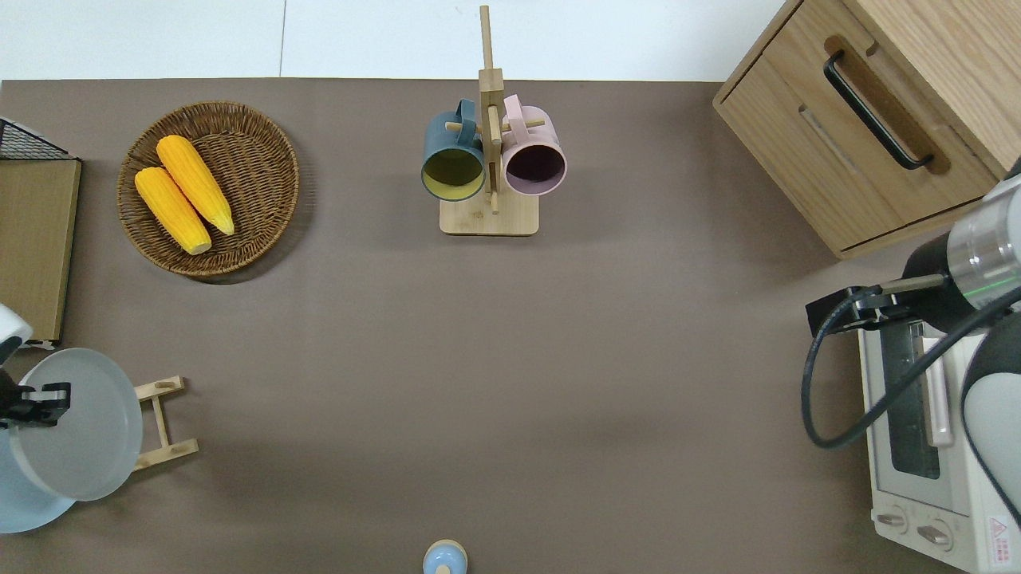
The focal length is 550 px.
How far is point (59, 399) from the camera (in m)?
0.57
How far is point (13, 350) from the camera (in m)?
0.49
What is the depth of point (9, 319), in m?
0.49
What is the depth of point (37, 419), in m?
0.60
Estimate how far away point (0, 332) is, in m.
0.48
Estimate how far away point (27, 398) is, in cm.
55.4
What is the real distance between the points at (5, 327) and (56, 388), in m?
0.12
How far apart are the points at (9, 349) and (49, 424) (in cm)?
19.1
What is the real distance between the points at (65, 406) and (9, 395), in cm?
5.7
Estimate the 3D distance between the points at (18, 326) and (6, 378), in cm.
8.0
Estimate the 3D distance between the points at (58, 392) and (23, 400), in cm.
3.1
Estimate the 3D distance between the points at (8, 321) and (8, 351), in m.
0.03
